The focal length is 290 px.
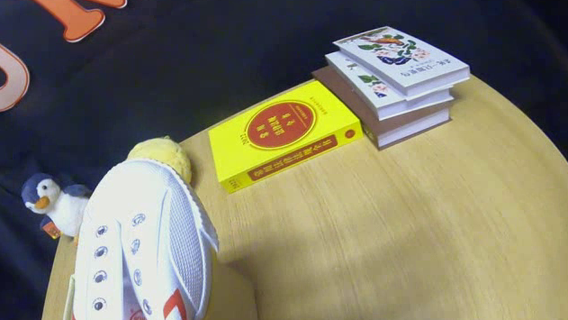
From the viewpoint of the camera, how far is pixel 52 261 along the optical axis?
30.02 inches

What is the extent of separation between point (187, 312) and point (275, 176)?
15.50 inches

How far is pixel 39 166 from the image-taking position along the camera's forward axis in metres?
0.72

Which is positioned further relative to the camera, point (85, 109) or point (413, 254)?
point (85, 109)

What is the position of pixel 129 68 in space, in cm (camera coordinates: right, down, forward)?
(-34.1, -27.0, 61.4)

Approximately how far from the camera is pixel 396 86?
17.50 inches

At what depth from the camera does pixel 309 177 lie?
0.48 meters

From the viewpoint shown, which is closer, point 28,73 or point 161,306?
point 161,306

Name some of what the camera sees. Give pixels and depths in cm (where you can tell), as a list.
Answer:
- white canvas shoe (144,246)
- wooden table (405,273): 31.3 cm
- yellow book (284,133): 51.9 cm
- small penguin plush (54,203): 48.7 cm
- pale flat panel (238,318): 26.3 cm

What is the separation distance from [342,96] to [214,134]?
27.1cm

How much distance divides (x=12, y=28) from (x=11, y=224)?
0.76m

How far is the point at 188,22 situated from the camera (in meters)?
0.58

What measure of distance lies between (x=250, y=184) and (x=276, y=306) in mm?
244

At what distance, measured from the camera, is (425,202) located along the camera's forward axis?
375 millimetres

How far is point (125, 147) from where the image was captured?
0.76 meters

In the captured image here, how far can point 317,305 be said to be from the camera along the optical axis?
317 millimetres

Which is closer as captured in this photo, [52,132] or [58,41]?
[58,41]

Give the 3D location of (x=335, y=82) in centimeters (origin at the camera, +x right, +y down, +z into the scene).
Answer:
(11.5, -18.3, 59.1)
